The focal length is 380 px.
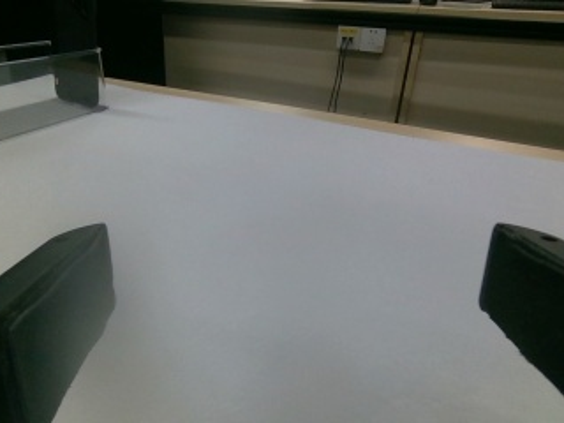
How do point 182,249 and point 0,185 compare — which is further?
point 0,185

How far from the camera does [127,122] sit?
1.439 feet

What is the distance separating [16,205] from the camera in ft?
0.900

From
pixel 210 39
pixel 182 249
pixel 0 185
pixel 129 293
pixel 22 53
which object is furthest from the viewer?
pixel 210 39

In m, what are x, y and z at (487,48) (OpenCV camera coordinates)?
(0.696, -0.555, 1.331)

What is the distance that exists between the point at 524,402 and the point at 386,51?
4.762 ft

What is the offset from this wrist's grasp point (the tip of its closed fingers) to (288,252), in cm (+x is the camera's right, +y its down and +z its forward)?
(0.1, 1.9, 12.7)

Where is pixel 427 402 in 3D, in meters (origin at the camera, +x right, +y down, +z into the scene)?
(0.059, 0.078, 0.158)

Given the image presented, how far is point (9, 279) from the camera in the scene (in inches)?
2.48

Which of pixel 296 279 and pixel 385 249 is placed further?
pixel 385 249

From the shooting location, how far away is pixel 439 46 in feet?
4.505

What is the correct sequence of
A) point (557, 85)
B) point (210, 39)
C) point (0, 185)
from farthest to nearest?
1. point (210, 39)
2. point (557, 85)
3. point (0, 185)

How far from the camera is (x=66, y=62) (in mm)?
408

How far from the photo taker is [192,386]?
159mm

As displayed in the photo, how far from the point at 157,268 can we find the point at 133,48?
1.297 metres

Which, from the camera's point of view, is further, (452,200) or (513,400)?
(452,200)

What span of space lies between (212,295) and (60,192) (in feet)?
0.566

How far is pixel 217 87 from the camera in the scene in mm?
1721

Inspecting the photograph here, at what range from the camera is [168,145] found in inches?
14.99

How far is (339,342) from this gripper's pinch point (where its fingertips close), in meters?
0.092

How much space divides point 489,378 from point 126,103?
497 millimetres

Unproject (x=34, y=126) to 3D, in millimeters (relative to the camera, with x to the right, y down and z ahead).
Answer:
(-269, -93, 400)

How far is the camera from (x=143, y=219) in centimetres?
26.5

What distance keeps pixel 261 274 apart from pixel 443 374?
4.07 inches

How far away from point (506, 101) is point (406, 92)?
340mm

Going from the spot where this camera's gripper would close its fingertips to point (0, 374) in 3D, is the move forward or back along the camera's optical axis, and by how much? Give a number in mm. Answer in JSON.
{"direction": "back", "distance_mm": 59}

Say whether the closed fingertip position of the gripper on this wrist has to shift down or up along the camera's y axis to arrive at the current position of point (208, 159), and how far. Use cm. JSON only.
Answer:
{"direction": "up", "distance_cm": 5.5}
